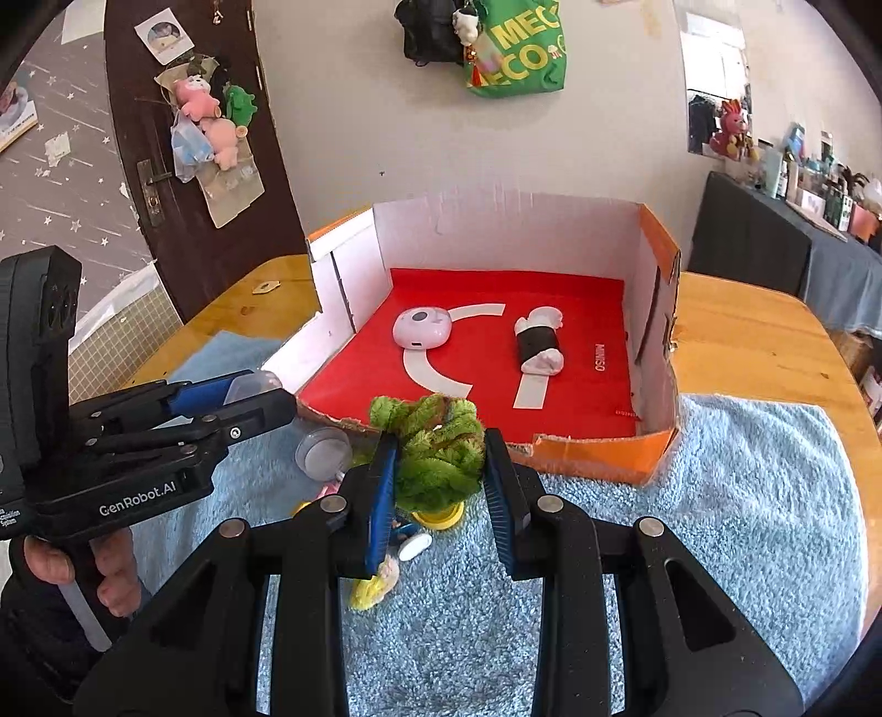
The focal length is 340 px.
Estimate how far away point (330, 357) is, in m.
0.312
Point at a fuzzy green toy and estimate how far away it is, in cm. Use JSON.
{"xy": [439, 432], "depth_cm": 10.6}
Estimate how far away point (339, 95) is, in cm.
109.4
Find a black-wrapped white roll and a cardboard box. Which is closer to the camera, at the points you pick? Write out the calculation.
Black-wrapped white roll: pixel (540, 357), depth ≈ 24.5 cm
Cardboard box: pixel (494, 230), depth ≈ 31.9 cm
Compare the depths: 24.5 < 31.9
Closer to the camera: black-wrapped white roll
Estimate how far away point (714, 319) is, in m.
0.280
